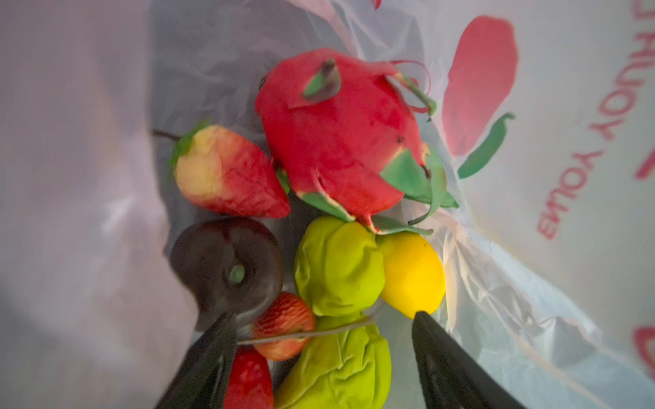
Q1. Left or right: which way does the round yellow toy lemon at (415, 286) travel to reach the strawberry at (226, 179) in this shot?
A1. Left

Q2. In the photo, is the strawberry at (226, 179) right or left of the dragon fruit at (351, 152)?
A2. Left

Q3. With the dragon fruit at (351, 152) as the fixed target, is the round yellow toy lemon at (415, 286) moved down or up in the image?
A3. Up

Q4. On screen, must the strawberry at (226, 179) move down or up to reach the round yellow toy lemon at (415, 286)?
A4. Down

